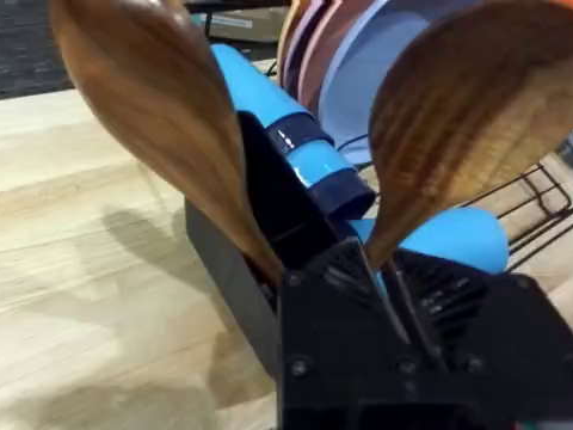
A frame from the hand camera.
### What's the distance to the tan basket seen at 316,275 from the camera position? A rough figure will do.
I can't answer that: there isn't a tan basket in the photo.

### I'd like the distance from the camera to the black utensil caddy seen at 228,281. A rough figure will do.
Roughly 27 cm from the viewpoint.

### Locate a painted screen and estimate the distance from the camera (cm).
This photo doesn't show any painted screen.

